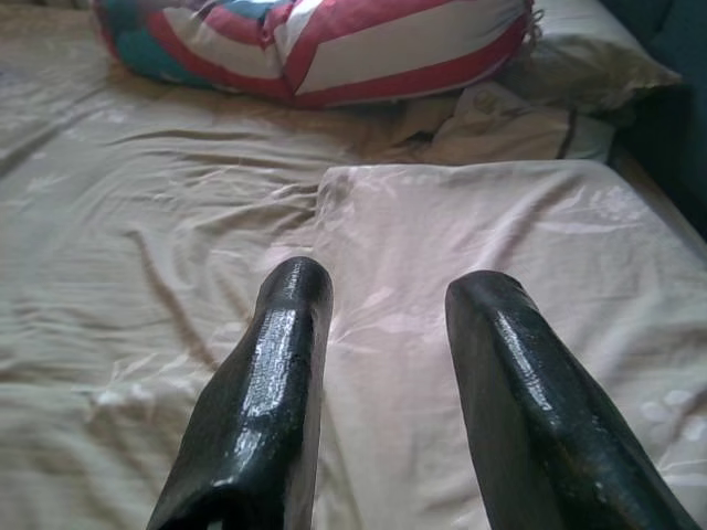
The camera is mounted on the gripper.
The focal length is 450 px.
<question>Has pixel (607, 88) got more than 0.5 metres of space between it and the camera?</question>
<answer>Yes</answer>
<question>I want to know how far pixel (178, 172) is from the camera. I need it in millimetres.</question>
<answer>The depth of pixel (178, 172) is 708 millimetres.</answer>
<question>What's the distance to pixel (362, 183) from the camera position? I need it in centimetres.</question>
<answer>The z-distance from the camera to pixel (362, 183) is 55.4 centimetres.</answer>
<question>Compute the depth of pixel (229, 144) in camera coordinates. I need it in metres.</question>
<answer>From where the picture was taken, pixel (229, 144) is about 0.773 metres away.</answer>
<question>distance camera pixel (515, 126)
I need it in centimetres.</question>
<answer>The distance between the lens and pixel (515, 126) is 74.6 centimetres.</answer>
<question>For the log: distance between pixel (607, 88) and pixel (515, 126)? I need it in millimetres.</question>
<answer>The vector from pixel (607, 88) to pixel (515, 126) has a length of 162 millimetres.</answer>
